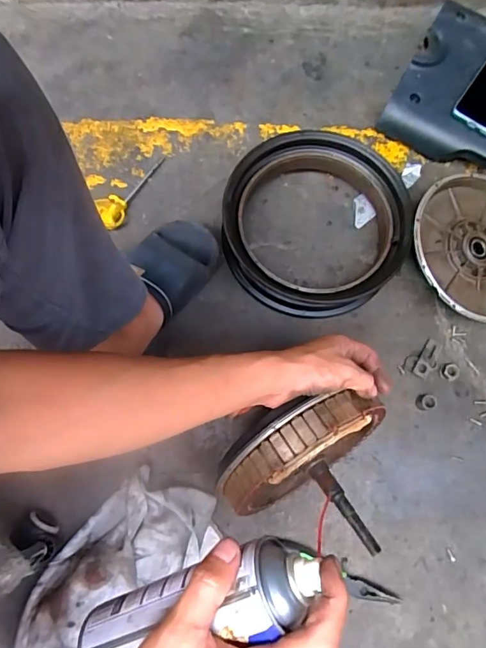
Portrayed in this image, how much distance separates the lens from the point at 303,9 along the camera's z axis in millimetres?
786

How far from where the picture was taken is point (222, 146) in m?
0.73

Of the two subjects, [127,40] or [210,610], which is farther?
[127,40]

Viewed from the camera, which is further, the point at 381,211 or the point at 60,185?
the point at 381,211

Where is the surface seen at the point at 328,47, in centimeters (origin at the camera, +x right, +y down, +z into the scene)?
(14.2, -46.3, 77.4)

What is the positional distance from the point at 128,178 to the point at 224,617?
625 millimetres

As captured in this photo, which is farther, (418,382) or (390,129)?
(390,129)

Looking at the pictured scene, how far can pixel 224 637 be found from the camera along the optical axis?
0.893ft

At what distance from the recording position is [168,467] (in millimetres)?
626

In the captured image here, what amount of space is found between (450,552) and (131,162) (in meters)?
0.74

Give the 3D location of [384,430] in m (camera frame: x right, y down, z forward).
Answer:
(0.203, 0.154, 0.645)

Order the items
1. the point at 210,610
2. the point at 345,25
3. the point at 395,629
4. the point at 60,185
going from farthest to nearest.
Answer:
the point at 345,25 > the point at 395,629 > the point at 60,185 > the point at 210,610

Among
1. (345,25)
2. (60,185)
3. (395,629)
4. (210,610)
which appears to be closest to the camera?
(210,610)

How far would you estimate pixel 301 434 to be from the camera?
0.43 m

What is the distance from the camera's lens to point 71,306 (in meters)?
0.41

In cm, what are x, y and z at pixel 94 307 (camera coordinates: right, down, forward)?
(-15.0, -1.6, 44.9)

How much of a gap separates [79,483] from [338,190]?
58.7 cm

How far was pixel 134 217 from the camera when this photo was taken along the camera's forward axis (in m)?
0.69

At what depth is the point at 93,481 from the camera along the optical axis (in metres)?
0.62

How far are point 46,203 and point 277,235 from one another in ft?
1.51

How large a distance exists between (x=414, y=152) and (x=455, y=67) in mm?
124

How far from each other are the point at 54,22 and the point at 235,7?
0.31m

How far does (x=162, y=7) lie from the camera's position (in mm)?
775
